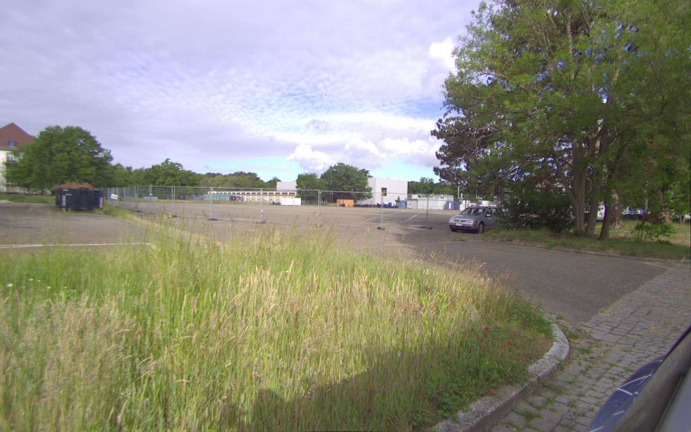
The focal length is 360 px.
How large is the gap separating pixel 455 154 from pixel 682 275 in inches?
606

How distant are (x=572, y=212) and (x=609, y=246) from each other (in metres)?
5.48

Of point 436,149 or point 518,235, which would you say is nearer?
point 518,235

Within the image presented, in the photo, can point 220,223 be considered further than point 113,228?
Yes

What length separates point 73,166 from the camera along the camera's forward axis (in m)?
62.5

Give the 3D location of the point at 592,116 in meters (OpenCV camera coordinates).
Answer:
(8.73, -3.18, 12.39)

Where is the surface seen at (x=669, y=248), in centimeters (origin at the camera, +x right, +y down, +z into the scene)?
(1155, 125, 1257)

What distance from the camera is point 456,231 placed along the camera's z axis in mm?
19600

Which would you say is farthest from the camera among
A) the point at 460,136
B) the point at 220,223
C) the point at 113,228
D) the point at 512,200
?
the point at 460,136

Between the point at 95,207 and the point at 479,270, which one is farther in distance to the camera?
the point at 95,207

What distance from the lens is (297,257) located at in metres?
4.91

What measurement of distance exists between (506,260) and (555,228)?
31.2ft

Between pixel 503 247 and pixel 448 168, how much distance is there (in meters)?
11.5

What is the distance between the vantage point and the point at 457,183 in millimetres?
23621

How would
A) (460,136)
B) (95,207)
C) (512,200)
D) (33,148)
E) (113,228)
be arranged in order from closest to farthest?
(113,228) < (512,200) < (460,136) < (95,207) < (33,148)

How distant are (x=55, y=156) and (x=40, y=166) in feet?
9.95

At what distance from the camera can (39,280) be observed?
3.62 meters

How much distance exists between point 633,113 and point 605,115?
4.70ft

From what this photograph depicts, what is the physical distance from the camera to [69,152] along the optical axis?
209 ft

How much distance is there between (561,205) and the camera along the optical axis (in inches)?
628

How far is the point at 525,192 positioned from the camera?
15.9m

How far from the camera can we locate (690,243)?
14.4 metres

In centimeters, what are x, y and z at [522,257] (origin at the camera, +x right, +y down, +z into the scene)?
(520, 126, 1023)
